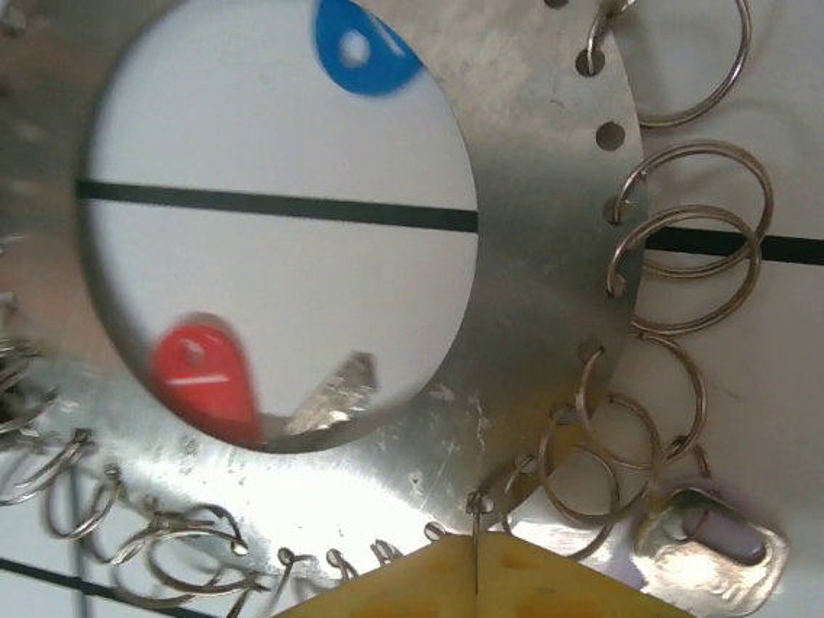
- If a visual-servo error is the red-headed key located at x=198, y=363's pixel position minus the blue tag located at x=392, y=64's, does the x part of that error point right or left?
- left
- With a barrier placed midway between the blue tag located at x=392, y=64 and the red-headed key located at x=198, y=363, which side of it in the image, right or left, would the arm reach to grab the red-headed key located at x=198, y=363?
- left
